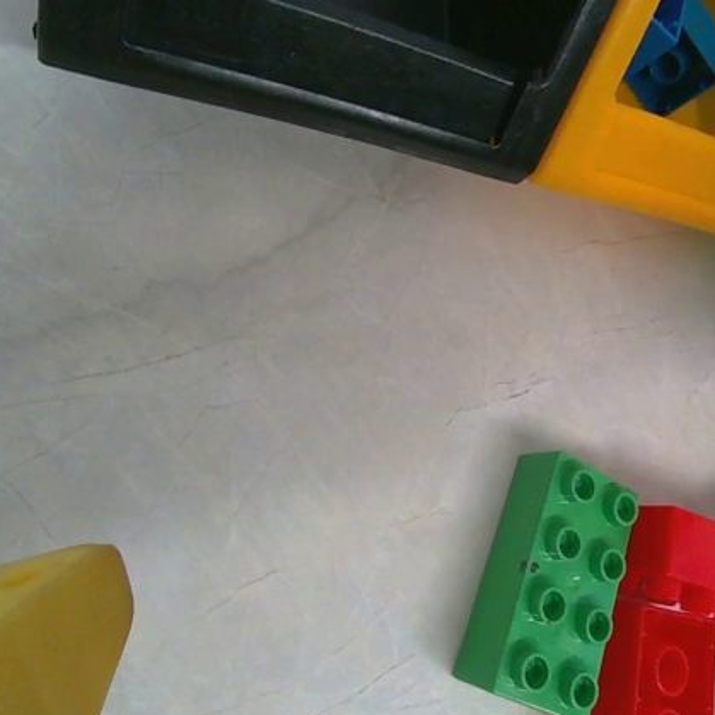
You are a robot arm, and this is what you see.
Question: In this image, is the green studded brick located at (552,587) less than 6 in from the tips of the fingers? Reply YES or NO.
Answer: YES

